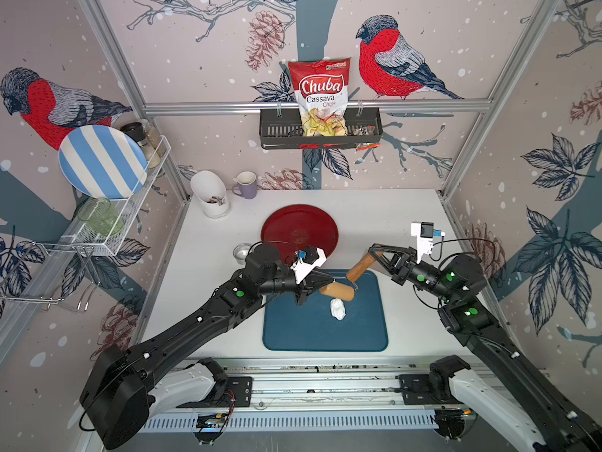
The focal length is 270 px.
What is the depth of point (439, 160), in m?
1.190
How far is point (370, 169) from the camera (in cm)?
121.2
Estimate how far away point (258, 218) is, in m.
1.141
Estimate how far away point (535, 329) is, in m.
0.814
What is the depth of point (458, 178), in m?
1.186
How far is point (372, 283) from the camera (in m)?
0.949
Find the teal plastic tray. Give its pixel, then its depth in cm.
(347, 311), 87.7 cm
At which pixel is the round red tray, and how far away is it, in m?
(290, 229), 1.112 m
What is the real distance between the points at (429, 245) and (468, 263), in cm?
8.9
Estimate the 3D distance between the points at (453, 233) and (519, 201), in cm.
26.2
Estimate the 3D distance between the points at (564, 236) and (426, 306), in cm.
43.9
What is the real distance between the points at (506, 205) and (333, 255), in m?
0.606
